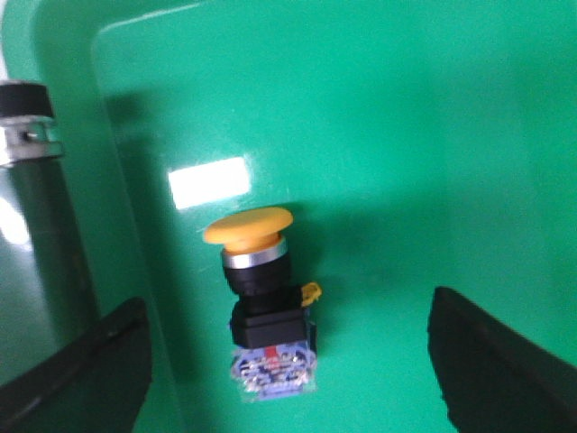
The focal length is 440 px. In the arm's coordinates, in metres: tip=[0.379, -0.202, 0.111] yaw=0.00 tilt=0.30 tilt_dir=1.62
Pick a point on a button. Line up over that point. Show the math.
Button: pixel (260, 289)
Going straight down, the gripper lands at: (297, 261)
Offset right in the image ≈ -0.015 m
Offset up in the image ≈ -0.005 m
Image right, in the arm's axes = (cos(yaw), sin(yaw)) = (cos(0.00), sin(0.00)) = (1.000, 0.000)
Image up, in the arm's axes = (-sin(yaw), cos(yaw)) = (0.000, 1.000)
Move = offset right · image right + offset up · image up = -0.015 · (1.000, 0.000) + (-0.005) · (0.000, 1.000) = (-0.015, -0.005) m
Target = tip + move = (0.379, -0.202) + (-0.015, -0.005) = (0.364, -0.207) m
Length of the move = √((-0.015)² + (-0.005)²) = 0.016 m
Lined up before the move (within 0.02 m)? 0.016 < 0.02, so yes
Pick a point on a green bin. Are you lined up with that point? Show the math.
Green bin: pixel (379, 135)
Going straight down, the gripper lands at: (297, 261)
Offset right in the image ≈ 0.039 m
Offset up in the image ≈ 0.058 m
Image right, in the arm's axes = (cos(yaw), sin(yaw)) = (cos(0.00), sin(0.00)) = (1.000, 0.000)
Image up, in the arm's axes = (-sin(yaw), cos(yaw)) = (0.000, 1.000)
Move = offset right · image right + offset up · image up = 0.039 · (1.000, 0.000) + 0.058 · (0.000, 1.000) = (0.039, 0.058) m
Target = tip + move = (0.379, -0.202) + (0.039, 0.058) = (0.418, -0.144) m
Length of the move = √(0.039² + 0.058²) = 0.070 m
Lined up (within 0.02 m)? 0.070 ≥ 0.02, so no
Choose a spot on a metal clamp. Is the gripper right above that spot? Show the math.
Metal clamp: pixel (32, 142)
Going straight down, the gripper lands at: (297, 261)
Offset right in the image ≈ -0.085 m
Offset up in the image ≈ 0.053 m
Image right, in the arm's axes = (cos(yaw), sin(yaw)) = (cos(0.00), sin(0.00)) = (1.000, 0.000)
Image up, in the arm's axes = (-sin(yaw), cos(yaw)) = (0.000, 1.000)
Move = offset right · image right + offset up · image up = -0.085 · (1.000, 0.000) + 0.053 · (0.000, 1.000) = (-0.085, 0.053) m
Target = tip + move = (0.379, -0.202) + (-0.085, 0.053) = (0.294, -0.149) m
Length of the move = √((-0.085)² + 0.053²) = 0.100 m
Lined up (within 0.02 m)? 0.100 ≥ 0.02, so no
